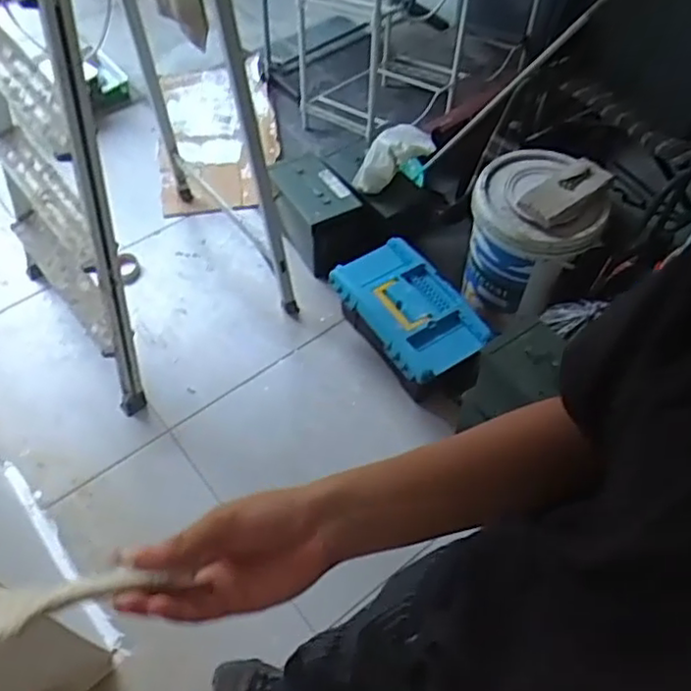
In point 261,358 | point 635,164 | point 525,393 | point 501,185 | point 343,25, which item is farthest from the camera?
point 343,25

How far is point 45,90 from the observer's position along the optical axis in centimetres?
121.4

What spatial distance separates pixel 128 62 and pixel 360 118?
2.715ft

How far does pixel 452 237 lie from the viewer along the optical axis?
1.945m

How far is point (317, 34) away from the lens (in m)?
2.272

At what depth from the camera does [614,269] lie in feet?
5.294

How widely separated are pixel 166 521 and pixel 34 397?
19.67 inches

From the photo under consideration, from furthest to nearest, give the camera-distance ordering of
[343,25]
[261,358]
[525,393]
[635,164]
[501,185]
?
1. [343,25]
2. [635,164]
3. [261,358]
4. [501,185]
5. [525,393]

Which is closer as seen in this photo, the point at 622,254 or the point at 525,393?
the point at 525,393

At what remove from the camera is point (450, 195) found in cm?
204.4

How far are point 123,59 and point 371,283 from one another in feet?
4.203

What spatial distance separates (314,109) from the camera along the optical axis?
2182mm

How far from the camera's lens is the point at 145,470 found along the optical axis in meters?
1.547

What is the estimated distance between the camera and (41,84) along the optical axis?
1.228m

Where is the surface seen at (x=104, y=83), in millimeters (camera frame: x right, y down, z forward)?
(-798, -866, 2227)

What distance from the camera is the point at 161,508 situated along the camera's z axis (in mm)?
1501

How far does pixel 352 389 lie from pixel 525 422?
120.8 cm

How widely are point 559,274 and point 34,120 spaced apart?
3.719ft

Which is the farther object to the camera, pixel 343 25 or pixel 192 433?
pixel 343 25

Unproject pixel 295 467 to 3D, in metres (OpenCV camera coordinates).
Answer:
(-0.116, 0.285, 1.570)

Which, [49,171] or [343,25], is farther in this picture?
[343,25]

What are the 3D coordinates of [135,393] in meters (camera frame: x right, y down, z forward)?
(-0.507, 0.115, 1.626)

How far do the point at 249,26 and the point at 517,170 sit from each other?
48.72 inches
